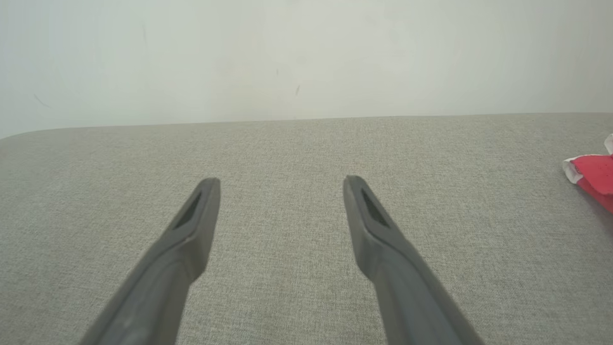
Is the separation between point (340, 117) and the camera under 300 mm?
no
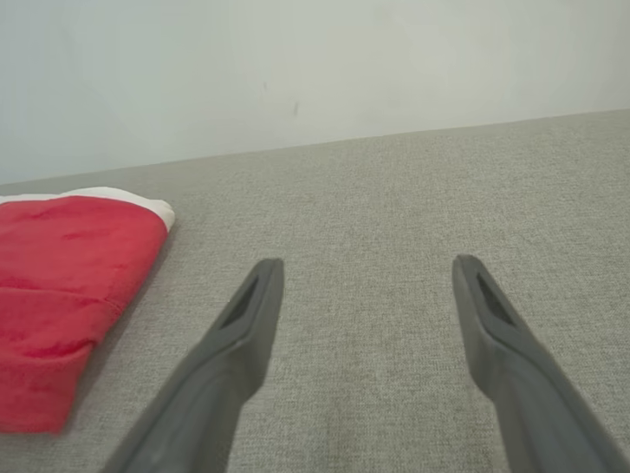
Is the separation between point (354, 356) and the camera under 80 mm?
no
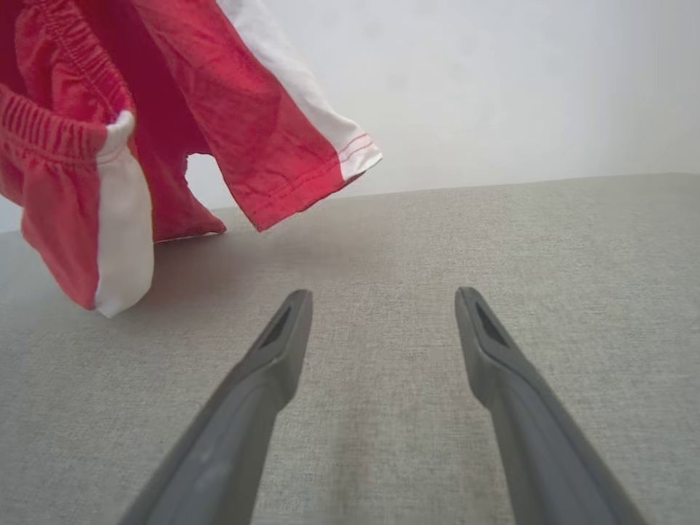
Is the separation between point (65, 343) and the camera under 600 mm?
yes
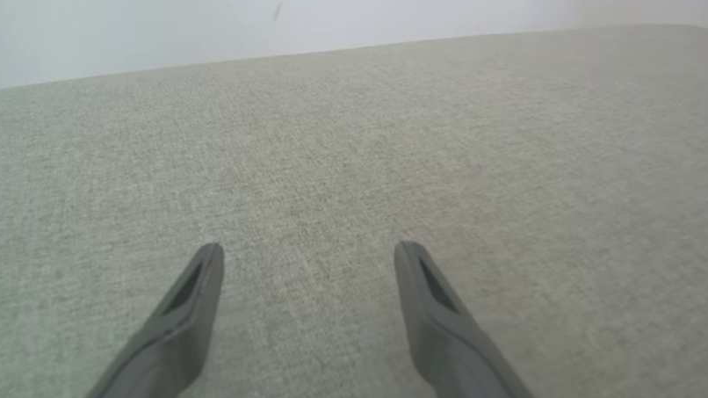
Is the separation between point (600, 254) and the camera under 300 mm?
yes
